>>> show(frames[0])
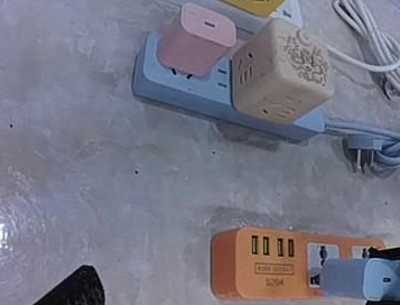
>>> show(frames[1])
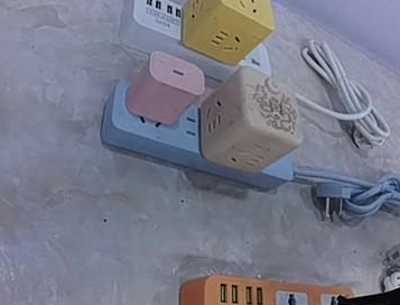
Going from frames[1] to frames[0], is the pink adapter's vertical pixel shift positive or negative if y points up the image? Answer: positive
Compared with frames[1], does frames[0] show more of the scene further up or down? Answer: down
